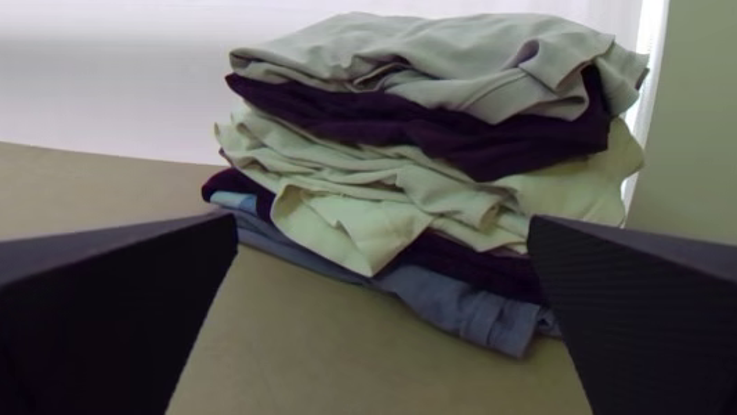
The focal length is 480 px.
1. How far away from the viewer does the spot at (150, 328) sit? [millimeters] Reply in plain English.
The spot at (150, 328) is at a depth of 73 mm.
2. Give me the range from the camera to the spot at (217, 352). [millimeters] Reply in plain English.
The distance between the lens and the spot at (217, 352) is 276 mm.
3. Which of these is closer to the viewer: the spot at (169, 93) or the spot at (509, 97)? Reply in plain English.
Between the spot at (169, 93) and the spot at (509, 97), the one more in the foreground is the spot at (509, 97).
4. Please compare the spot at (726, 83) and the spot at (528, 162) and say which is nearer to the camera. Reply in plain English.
Between the spot at (726, 83) and the spot at (528, 162), the one that comes first in depth is the spot at (528, 162).
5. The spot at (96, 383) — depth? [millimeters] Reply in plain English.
As far as I can tell, the spot at (96, 383) is 59 mm from the camera.
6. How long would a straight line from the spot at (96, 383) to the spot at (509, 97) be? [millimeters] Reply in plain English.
The spot at (96, 383) and the spot at (509, 97) sit about 253 mm from each other.
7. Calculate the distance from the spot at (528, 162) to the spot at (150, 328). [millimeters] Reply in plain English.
The spot at (150, 328) lies at a distance from the spot at (528, 162) of about 247 mm.
